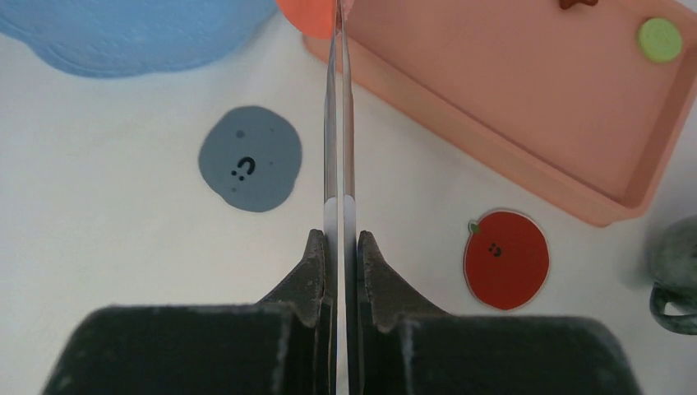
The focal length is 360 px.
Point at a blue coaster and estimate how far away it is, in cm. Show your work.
Pixel: (250, 156)
Opposite edges: (229, 203), (274, 112)
Size in the image = √((274 - 229)² + (203 - 112)²) = 102 px
Actual size ≈ 8.6 cm
Distance from the camera = focal length · actual size / size in the image = 360 · 8.6 / 102 = 30.4 cm
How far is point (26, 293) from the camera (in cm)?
25.8
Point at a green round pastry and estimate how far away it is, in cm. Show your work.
Pixel: (659, 33)
Opposite edges: (650, 20), (670, 60)
Size in the image = √((670 - 650)² + (60 - 20)²) = 45 px
Actual size ≈ 4.5 cm
Distance from the camera = focal length · actual size / size in the image = 360 · 4.5 / 45 = 36.0 cm
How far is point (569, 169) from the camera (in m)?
0.317
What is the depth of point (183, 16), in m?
0.305
